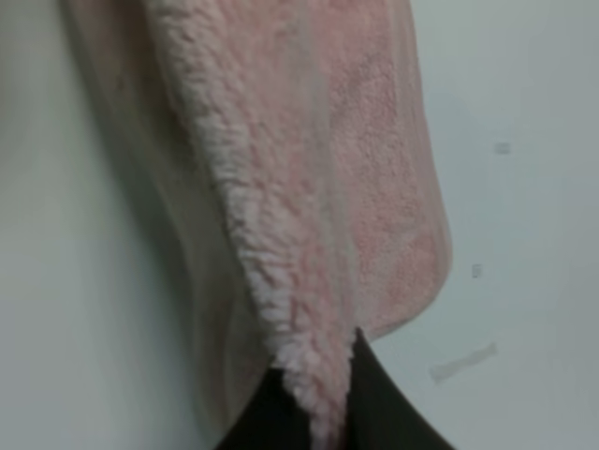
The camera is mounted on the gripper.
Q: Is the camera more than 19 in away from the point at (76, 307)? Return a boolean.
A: false
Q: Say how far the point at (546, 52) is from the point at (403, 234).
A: approximately 5.0 in
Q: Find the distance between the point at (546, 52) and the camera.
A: approximately 12.1 in
